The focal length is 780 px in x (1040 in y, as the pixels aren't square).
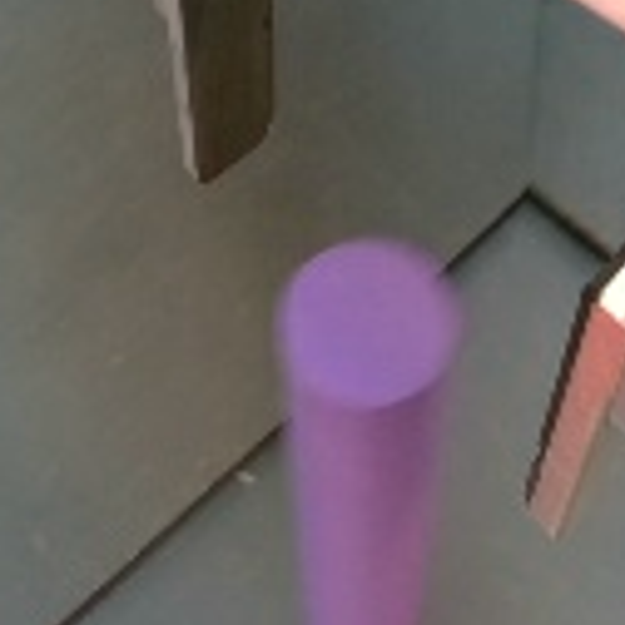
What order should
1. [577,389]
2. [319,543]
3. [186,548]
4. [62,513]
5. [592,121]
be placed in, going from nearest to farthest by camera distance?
[577,389]
[319,543]
[62,513]
[186,548]
[592,121]

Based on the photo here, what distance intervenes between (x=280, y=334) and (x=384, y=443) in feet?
0.573

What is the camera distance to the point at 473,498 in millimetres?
302

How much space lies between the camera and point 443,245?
1.173 feet

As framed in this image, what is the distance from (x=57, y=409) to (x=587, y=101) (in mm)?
261

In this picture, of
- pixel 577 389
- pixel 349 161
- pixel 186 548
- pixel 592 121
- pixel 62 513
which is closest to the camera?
pixel 577 389

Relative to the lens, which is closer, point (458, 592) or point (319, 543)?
point (319, 543)

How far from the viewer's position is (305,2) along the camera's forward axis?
327mm

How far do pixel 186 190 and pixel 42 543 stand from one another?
11.0 cm

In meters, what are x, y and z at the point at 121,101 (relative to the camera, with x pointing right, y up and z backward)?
(-0.068, 0.056, -0.290)

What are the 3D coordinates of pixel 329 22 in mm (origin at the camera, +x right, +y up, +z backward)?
(7, 88, -332)

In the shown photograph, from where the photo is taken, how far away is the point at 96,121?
0.935 feet

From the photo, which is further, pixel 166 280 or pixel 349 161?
pixel 349 161

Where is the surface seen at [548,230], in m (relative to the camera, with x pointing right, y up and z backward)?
(0.115, 0.029, -0.381)

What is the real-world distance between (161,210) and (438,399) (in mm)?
172

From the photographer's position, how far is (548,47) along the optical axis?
38.7 centimetres

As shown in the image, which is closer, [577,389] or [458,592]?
[577,389]

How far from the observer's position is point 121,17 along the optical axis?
0.291m

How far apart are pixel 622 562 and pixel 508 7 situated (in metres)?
0.202

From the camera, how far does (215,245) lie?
30.5 cm

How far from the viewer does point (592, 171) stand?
37.1cm

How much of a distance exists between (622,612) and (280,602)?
126mm

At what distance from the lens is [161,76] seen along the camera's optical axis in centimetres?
29.7
